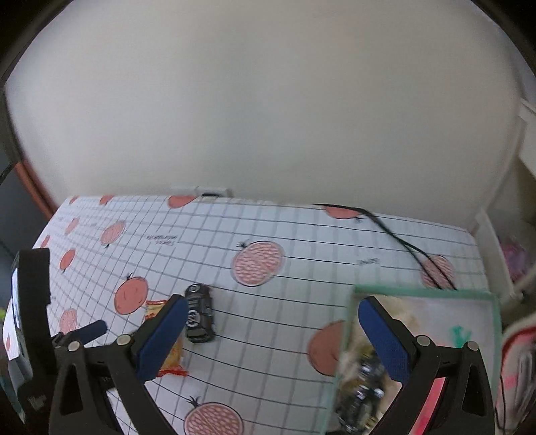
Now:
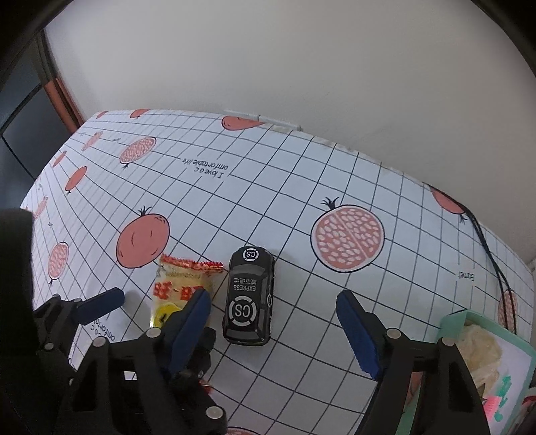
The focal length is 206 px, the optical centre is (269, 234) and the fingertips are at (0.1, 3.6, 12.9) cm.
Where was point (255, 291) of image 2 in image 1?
[197, 306]
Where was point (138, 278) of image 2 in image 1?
[133, 319]
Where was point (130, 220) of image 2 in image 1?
[120, 284]
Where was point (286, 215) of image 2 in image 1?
[216, 260]
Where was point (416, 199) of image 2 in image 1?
[309, 220]
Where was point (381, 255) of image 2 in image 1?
[282, 269]
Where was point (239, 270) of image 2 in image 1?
[188, 297]
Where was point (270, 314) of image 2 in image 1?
[211, 320]
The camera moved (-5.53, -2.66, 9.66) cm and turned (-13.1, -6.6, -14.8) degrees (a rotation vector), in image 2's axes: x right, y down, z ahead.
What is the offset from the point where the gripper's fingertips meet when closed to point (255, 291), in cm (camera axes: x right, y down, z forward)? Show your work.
Same point in image 1: (197, 306)
Lens distortion: too large to triangulate
Depth by eye ≈ 12.8 cm
Right of the camera ≈ -0.9 cm
Down from the camera ≈ 3.7 cm
From the fingertips = (right, down, depth) - fingertips = (-0.9, 3.7, 12.8) - (0.1, 3.6, 12.9) = (-1.0, 0.1, -0.1) cm
Would the fingertips close on that exact spot? yes
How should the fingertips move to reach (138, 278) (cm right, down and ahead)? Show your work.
Same point in image 1: (133, 319)
Lens distortion: too large to triangulate
Depth by eye ≈ 16.1 cm
Right of the camera ≈ -12.3 cm
Down from the camera ≈ 4.2 cm
From the fingertips = (right, down, depth) - fingertips = (-12.3, 4.2, 16.1) - (0.1, 3.6, 12.9) = (-12.4, 0.6, 3.2) cm
Would the fingertips close on that exact spot? no
